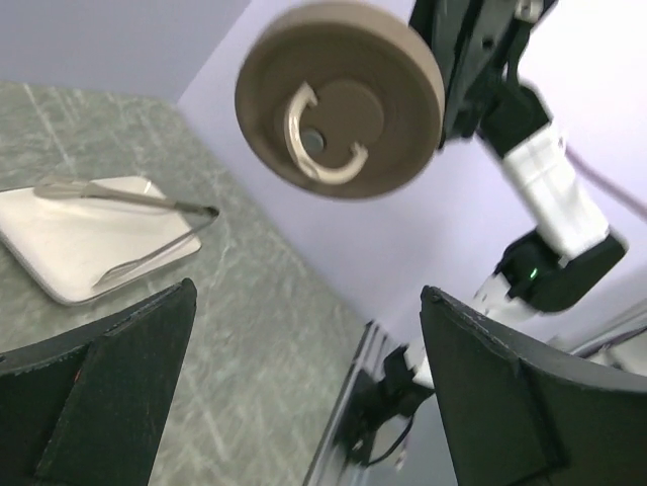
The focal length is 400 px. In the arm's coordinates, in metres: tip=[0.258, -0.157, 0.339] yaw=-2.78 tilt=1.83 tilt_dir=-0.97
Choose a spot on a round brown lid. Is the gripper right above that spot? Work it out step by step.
Round brown lid: pixel (371, 71)
Where the gripper would land: below the picture
Error right in the picture ≈ -0.023 m
Error up in the picture ≈ 0.088 m
Picture right, in the arm's axes = (cos(yaw), sin(yaw)) = (cos(-2.78), sin(-2.78)) = (-0.935, -0.354)
Picture up, in the arm's axes = (-sin(yaw), cos(yaw)) = (0.354, -0.935)
Move = error right * picture right + error up * picture up = -0.023 * (-0.935, -0.354) + 0.088 * (0.354, -0.935) = (0.053, -0.074) m
Goal = tip + move = (0.258, -0.157) + (0.053, -0.074) = (0.311, -0.231) m
Length of the move = sqrt(0.053^2 + (-0.074)^2) = 0.091 m
Lined up (within 0.02 m)? 0.091 >= 0.02, so no
